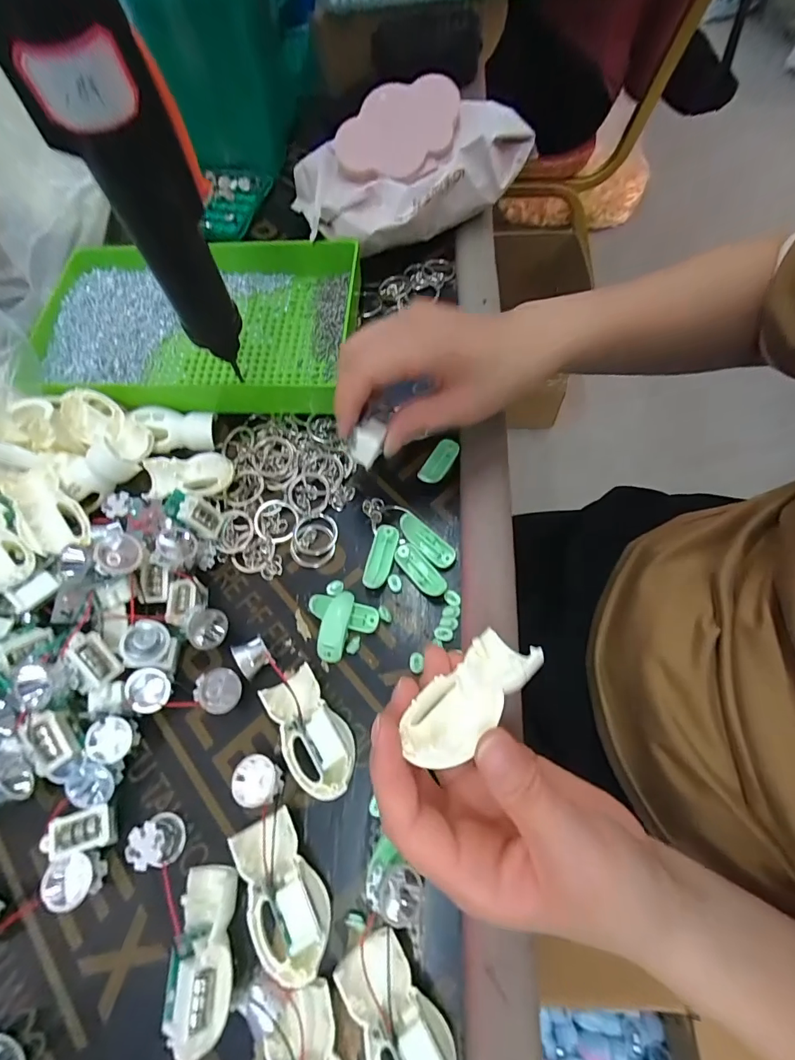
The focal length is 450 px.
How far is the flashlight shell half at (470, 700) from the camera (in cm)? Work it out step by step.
Endpoints: (507, 644), (413, 765)
True size ≈ 6.3 cm
Apparent size = √((507 - 413)² + (765 - 644)²) = 153 px
Distance from the camera = focal length × true size / apparent size = 450 × 6.3 / 153 = 18.5 cm
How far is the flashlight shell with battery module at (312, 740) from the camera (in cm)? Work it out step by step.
Endpoints: (278, 683), (346, 792)
True size ≈ 6.9 cm
Apparent size = √((346 - 278)² + (792 - 683)²) = 128 px
Distance from the camera = focal length × true size / apparent size = 450 × 6.9 / 128 = 24.3 cm
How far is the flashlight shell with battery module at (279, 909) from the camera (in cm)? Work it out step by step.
Endpoints: (257, 821), (312, 982)
True size ≈ 8.1 cm
Apparent size = √((312 - 257)² + (982 - 821)²) = 170 px
Distance from the camera = focal length × true size / apparent size = 450 × 8.1 / 170 = 21.4 cm
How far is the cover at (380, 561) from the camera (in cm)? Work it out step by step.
Endpoints: (390, 525), (371, 590)
True size ≈ 4.3 cm
Apparent size = √((390 - 371)² + (590 - 525)²) = 68 px
Distance from the camera = focal length × true size / apparent size = 450 × 4.3 / 68 = 28.5 cm
